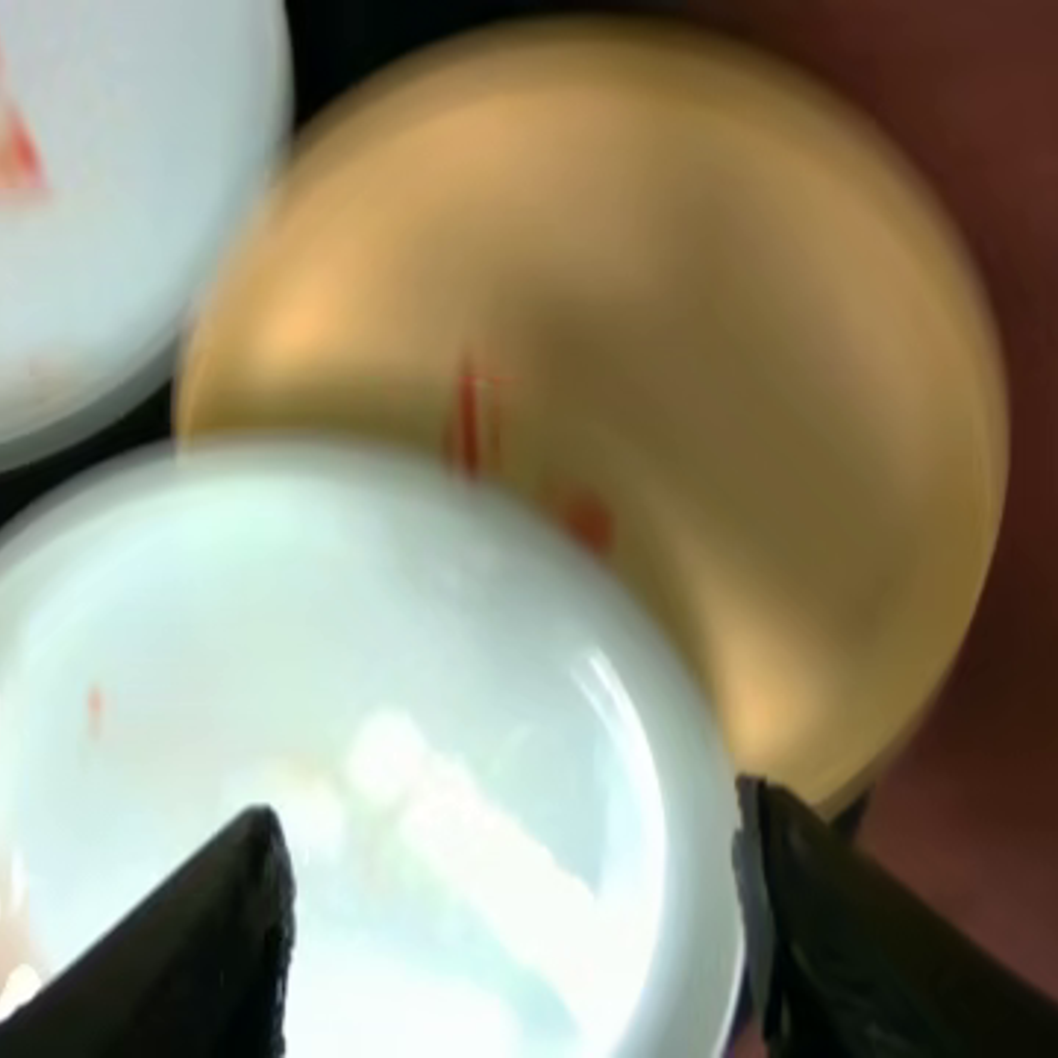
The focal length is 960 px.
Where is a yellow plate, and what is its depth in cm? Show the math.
Pixel: (601, 280)
Opposite edges: (307, 147), (990, 551)
Size in the image = sqrt((990 - 307)**2 + (551 - 147)**2) = 794 px
Actual size ~ 18.2 cm
Distance from the camera = focal length * actual size / size in the image = 960 * 18.2 / 794 = 22.0 cm
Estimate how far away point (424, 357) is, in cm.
23.3
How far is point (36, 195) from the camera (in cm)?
23.0
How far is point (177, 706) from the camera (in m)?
0.216
